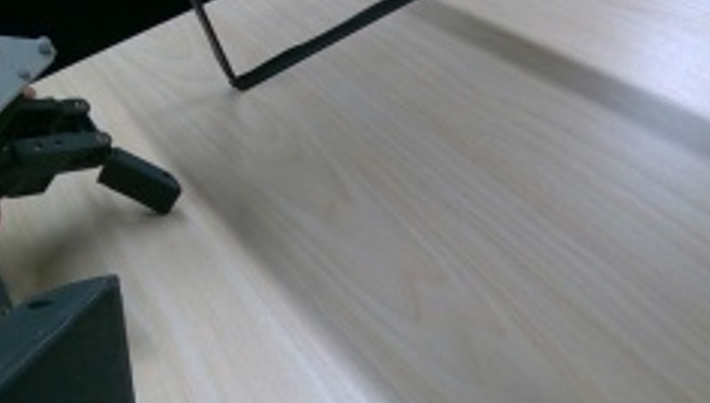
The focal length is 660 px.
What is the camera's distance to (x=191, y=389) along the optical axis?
0.259m

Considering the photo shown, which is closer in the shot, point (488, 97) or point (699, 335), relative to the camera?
point (699, 335)

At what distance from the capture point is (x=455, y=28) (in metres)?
0.429

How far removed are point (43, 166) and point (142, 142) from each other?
0.094 meters

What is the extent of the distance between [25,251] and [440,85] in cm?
24.3

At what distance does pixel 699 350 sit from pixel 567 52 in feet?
0.692

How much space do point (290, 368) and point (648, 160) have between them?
19.2cm

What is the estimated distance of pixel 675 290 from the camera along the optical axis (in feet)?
0.819

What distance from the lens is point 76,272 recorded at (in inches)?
12.77

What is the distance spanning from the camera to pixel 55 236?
0.349 meters

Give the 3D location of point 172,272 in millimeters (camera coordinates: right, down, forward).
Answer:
(-86, 34, 311)

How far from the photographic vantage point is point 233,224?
0.329 meters

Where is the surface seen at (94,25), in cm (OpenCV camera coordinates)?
(-25.9, -17.4, 67.7)

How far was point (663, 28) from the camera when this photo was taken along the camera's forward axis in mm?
386

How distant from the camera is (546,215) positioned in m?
0.293

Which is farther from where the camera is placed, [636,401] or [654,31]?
[654,31]

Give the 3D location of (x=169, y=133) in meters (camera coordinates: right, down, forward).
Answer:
(-0.111, -0.040, 0.402)

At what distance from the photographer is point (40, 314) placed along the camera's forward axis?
0.081 meters

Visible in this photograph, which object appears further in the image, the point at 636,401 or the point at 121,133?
the point at 121,133

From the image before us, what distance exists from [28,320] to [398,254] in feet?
0.730

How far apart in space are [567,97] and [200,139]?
209 millimetres
